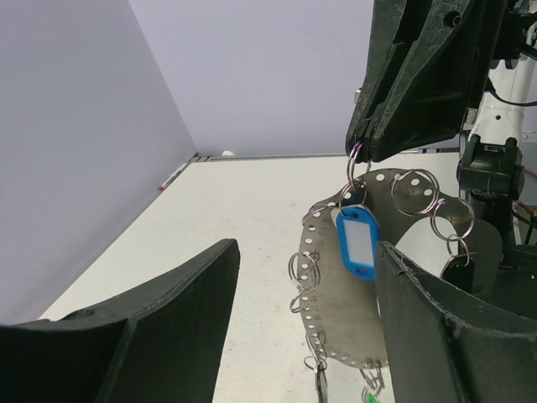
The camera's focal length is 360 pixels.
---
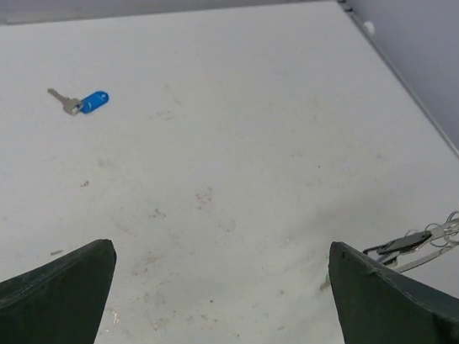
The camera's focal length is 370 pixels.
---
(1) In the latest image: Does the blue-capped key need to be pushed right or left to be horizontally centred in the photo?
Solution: right
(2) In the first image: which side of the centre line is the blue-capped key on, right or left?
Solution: right
